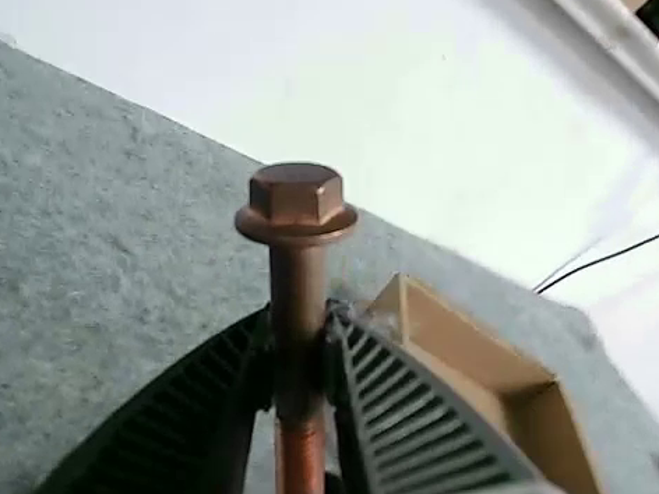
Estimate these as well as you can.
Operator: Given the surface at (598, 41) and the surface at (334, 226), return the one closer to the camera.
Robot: surface at (334, 226)
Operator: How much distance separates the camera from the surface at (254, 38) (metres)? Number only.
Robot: 0.434
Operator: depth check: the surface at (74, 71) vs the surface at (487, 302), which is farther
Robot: surface at (487, 302)
